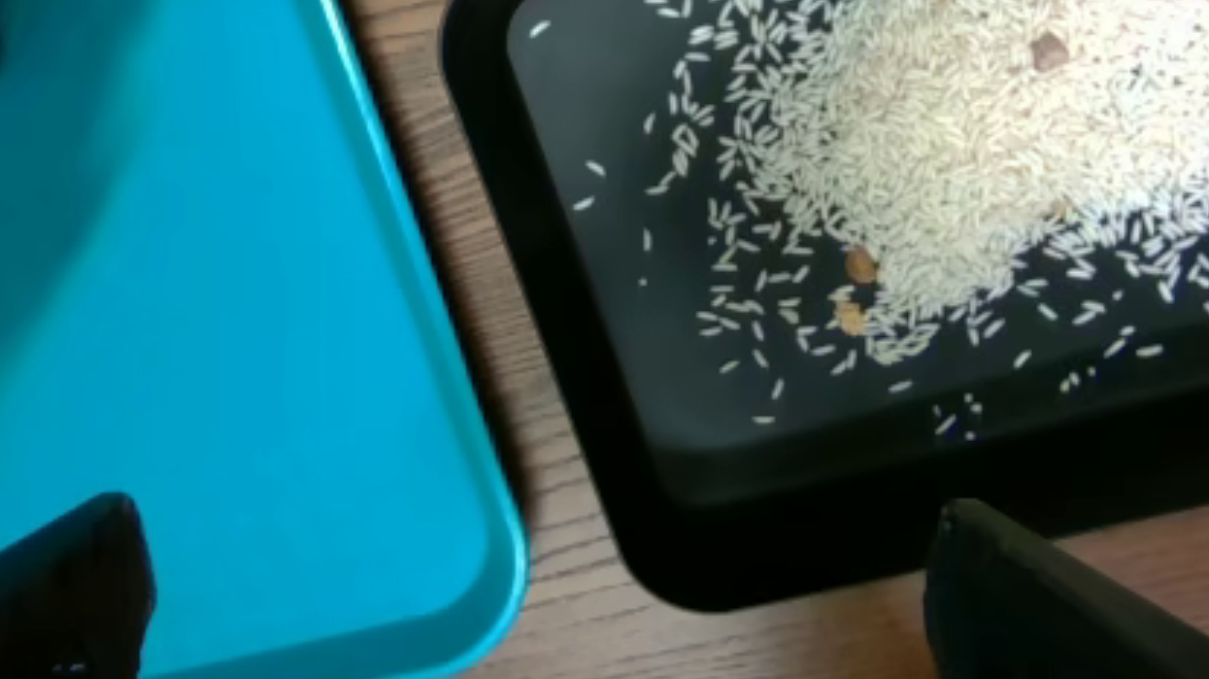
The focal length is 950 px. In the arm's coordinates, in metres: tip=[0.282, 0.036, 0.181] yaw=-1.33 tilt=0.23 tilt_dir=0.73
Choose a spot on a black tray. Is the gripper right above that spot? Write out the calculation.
Black tray: pixel (779, 511)
Going straight down, the gripper lands at: (609, 180)
Offset right in the picture ≈ 0.055 m
Offset up in the picture ≈ -0.101 m
Picture right, in the arm's axes = (cos(yaw), sin(yaw)) = (cos(-1.33), sin(-1.33)) = (0.238, -0.971)
Picture up, in the arm's axes = (-sin(yaw), cos(yaw)) = (0.971, 0.238)
Move = offset right × picture right + offset up × picture up = 0.055 × (0.238, -0.971) + (-0.101) × (0.971, 0.238) = (-0.085, -0.077) m
New position = tip + move = (0.282, 0.036) + (-0.085, -0.077) = (0.197, -0.041) m
Length of the move = √((-0.085)² + (-0.077)²) = 0.115 m
Lined up (within 0.02 m)? 0.115 ≥ 0.02, so no
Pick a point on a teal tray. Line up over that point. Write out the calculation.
Teal tray: pixel (150, 324)
Going straight down, the gripper lands at: (609, 180)
Offset right in the picture ≈ -0.148 m
Offset up in the picture ≈ -0.052 m
Picture right, in the arm's axes = (cos(yaw), sin(yaw)) = (cos(-1.33), sin(-1.33)) = (0.238, -0.971)
Picture up, in the arm's axes = (-sin(yaw), cos(yaw)) = (0.971, 0.238)
Move = offset right × picture right + offset up × picture up = -0.148 × (0.238, -0.971) + (-0.052) × (0.971, 0.238) = (-0.086, 0.131) m
New position = tip + move = (0.282, 0.036) + (-0.086, 0.131) = (0.196, 0.167) m
Length of the move = √((-0.086)² + 0.131²) = 0.157 m
Lined up to begin with (within 0.02 m)? 0.157 ≥ 0.02, so no
